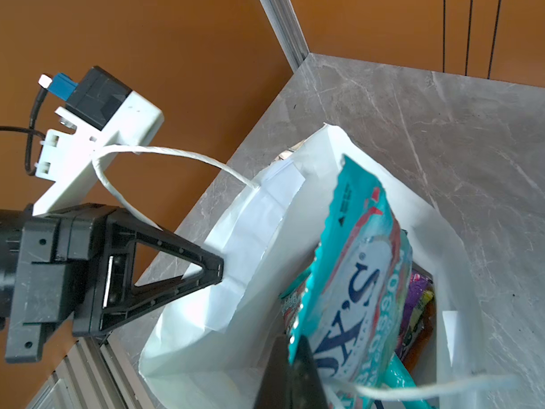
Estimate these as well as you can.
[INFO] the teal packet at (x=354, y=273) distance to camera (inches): 4.0
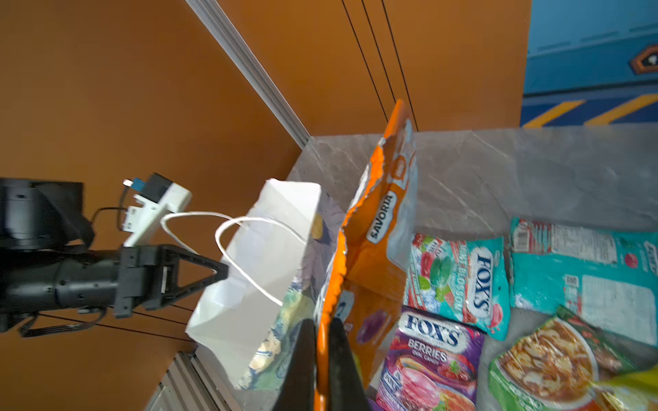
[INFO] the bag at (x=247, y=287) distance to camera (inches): 12.7
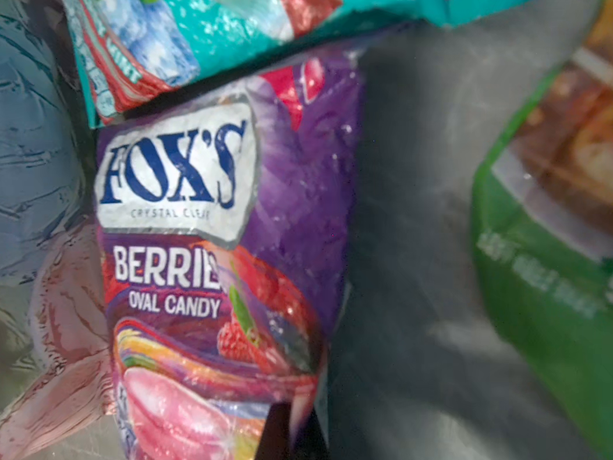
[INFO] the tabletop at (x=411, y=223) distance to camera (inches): 3.9
